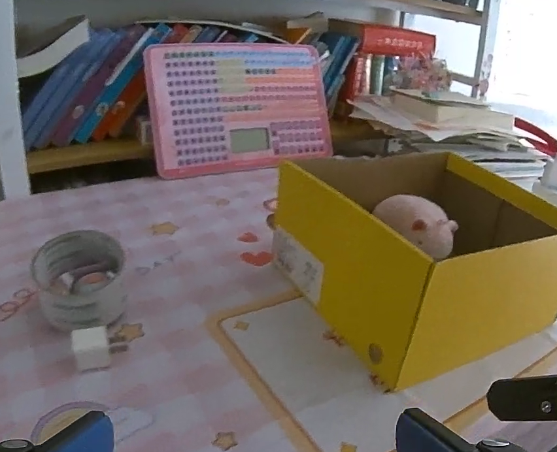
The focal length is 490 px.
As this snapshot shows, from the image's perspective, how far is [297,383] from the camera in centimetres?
36.6

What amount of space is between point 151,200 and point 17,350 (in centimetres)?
33.2

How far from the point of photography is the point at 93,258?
1.376 ft

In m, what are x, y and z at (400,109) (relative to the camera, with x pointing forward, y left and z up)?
(0.926, -0.238, 0.233)

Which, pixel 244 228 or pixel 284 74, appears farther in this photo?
pixel 284 74

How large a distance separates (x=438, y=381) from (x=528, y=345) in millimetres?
131

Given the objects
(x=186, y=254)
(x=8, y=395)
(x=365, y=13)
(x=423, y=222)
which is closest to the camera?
(x=8, y=395)

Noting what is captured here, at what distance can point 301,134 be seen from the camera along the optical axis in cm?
84.8

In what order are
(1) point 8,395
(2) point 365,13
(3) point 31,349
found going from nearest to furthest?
(1) point 8,395, (3) point 31,349, (2) point 365,13

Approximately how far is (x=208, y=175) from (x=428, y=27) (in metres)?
0.825

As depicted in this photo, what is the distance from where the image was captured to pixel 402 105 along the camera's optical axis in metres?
0.923

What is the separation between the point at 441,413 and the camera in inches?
13.52

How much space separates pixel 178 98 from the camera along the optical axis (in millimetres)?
740

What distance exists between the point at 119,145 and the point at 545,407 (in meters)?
0.724

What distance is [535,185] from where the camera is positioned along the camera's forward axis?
2.617 feet

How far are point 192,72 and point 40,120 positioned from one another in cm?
25.4

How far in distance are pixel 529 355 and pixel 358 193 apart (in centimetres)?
25.0

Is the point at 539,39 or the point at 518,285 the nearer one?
the point at 518,285

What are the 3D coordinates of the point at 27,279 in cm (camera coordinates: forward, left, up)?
(46.2, 26.1, -5.0)

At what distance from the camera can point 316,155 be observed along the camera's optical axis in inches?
33.79

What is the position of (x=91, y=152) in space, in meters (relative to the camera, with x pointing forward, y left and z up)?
(0.730, 0.292, 0.123)

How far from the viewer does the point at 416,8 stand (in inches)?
37.15

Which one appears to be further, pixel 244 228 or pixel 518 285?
pixel 244 228
